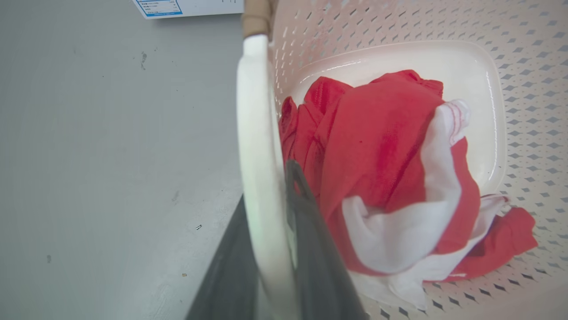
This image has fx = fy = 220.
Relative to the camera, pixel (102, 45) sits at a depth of 0.463 m.
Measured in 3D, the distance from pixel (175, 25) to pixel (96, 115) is 0.253 m.
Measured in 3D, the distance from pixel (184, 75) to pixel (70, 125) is 0.252 m.
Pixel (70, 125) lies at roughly 0.430 m from the camera.
